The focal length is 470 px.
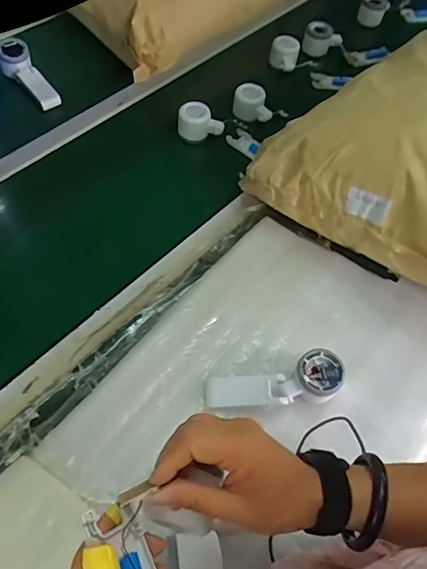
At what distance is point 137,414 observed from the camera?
0.586 m

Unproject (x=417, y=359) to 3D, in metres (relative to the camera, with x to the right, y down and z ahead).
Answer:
(0.291, 0.107, 0.682)

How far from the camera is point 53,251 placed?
0.797m

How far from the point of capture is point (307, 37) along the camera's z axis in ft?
3.320

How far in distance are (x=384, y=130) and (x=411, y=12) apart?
2.544ft

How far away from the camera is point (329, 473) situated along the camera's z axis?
14.17 inches

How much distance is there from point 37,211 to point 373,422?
0.610 meters

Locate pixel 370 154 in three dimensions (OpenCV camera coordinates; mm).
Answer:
(196, -161, 590)

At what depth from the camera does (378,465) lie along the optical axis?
36.6 centimetres

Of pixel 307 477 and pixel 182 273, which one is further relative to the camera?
pixel 182 273

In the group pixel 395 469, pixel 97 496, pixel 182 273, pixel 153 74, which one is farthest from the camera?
pixel 153 74

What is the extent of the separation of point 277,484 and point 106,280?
0.538m

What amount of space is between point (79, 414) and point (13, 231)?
370mm

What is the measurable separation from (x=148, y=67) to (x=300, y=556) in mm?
823

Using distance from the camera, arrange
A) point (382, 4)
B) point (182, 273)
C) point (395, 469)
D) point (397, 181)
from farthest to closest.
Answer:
point (382, 4)
point (182, 273)
point (397, 181)
point (395, 469)

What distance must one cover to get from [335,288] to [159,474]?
0.469 metres

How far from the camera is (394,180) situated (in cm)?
59.8

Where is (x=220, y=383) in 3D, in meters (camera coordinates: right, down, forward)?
(0.009, 0.127, 0.606)

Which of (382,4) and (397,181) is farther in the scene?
(382,4)

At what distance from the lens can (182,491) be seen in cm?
32.5

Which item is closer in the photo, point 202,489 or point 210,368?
point 202,489

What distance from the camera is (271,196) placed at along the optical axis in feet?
2.342

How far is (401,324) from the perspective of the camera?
0.702 meters
